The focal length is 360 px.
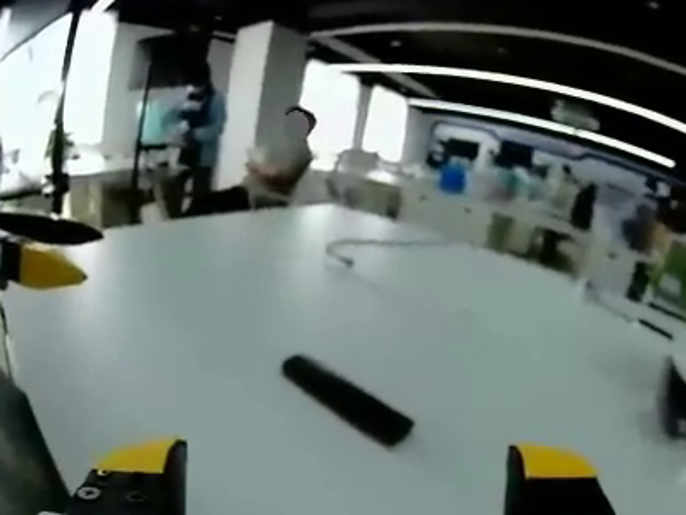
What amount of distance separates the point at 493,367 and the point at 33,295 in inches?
26.36

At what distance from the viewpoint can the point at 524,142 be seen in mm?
4547

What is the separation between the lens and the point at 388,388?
1.219 feet

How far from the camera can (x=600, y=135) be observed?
4.01 meters

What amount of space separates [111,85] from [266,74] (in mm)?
1690

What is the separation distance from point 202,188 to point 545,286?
2.34m

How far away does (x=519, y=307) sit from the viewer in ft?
2.16

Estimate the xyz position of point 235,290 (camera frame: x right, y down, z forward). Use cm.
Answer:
(-16.7, 5.0, 55.0)

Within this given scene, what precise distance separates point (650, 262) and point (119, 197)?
3.67 metres

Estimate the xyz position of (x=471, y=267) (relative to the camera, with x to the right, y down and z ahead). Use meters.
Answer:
(0.320, 0.024, 0.874)

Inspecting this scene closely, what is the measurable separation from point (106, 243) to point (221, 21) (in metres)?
4.03

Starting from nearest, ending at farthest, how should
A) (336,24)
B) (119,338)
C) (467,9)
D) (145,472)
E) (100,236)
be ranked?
1. (145,472)
2. (100,236)
3. (119,338)
4. (467,9)
5. (336,24)

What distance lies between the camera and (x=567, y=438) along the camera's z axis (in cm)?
30.3

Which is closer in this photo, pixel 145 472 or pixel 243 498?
pixel 145 472

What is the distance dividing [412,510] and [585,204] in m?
3.47

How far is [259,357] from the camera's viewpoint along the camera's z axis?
39.1cm

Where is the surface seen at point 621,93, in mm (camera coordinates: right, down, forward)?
(3422, -2067, 3204)

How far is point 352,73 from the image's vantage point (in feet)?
15.86

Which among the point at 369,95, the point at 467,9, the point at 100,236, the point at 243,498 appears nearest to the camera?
the point at 243,498

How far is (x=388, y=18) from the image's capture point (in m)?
3.27

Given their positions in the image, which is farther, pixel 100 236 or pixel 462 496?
pixel 100 236

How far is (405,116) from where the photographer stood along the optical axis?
508.0 centimetres

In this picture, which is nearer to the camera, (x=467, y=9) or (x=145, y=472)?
(x=145, y=472)
